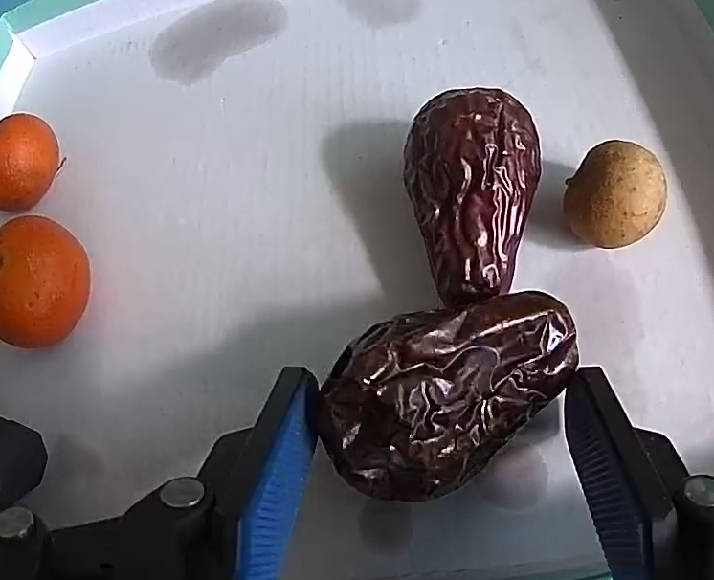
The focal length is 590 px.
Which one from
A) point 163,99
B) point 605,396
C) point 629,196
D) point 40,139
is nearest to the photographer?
point 605,396

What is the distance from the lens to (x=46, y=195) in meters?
0.20

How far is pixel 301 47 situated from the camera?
0.20 m

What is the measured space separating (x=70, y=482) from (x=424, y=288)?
0.383 ft

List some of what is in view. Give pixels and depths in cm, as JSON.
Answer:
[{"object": "small tan fruit", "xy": [613, 193], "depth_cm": 12.4}, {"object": "dark date", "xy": [476, 193], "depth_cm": 13.0}]

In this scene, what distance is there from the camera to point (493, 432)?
0.11 metres

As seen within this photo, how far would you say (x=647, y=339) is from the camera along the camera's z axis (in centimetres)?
13.0

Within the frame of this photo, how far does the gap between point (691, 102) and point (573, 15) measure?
0.179 ft

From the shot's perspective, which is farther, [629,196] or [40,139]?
[40,139]

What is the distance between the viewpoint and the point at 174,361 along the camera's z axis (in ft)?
0.52

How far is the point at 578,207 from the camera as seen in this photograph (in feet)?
0.44

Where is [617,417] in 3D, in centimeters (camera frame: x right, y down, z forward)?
(4.4, 2.3, 9.3)

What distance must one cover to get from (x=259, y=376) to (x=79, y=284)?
0.199 feet

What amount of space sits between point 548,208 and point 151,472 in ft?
0.42

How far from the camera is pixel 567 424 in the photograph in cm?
11.9

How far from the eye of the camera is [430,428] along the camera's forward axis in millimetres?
108

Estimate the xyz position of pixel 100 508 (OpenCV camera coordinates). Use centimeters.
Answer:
(-7.3, 6.2, 14.6)

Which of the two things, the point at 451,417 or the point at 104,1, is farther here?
the point at 104,1
